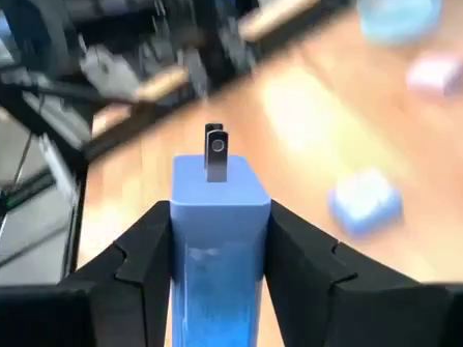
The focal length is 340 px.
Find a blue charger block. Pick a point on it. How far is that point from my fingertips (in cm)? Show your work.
Where the fingertips would meet: pixel (219, 217), depth ≈ 10.9 cm
Blue charger block: pixel (365, 198), depth ≈ 33.2 cm
Ahead = object depth - fingertip depth = 33.2 - 10.9 = 22.3 cm
Right of the fingertips ≈ 16.6 cm
Down from the fingertips ≈ 2.0 cm
Distance = √(ahead² + right² + down²) = √(22.3² + 16.6² + 2.0²) = 27.9 cm
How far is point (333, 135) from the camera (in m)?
0.440
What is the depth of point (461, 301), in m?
0.035
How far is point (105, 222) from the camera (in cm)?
57.4
